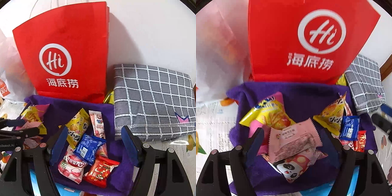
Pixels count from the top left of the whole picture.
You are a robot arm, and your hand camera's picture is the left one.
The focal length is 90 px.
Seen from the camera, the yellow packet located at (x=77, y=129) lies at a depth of 18.5 cm.
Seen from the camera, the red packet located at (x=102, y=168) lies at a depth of 14.3 cm.
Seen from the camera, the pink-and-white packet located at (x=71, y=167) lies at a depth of 14.2 cm.
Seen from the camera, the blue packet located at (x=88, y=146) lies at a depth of 16.7 cm.
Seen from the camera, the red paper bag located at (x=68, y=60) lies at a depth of 17.3 cm.
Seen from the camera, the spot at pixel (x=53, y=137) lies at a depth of 7.8 cm.
